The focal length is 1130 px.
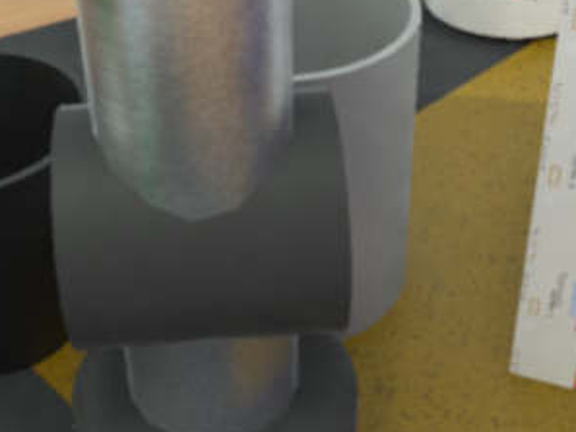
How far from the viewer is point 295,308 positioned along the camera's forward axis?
290 mm

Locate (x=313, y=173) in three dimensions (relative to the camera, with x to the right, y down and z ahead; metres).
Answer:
(0.006, -0.011, 0.280)

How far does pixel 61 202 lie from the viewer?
0.275 metres

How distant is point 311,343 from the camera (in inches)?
14.20

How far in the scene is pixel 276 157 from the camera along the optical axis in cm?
27.9

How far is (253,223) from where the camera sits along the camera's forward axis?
27.8cm

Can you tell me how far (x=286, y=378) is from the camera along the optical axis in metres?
0.332

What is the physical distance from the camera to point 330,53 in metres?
0.428

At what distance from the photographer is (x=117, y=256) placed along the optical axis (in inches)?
10.88

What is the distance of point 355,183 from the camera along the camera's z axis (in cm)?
36.9
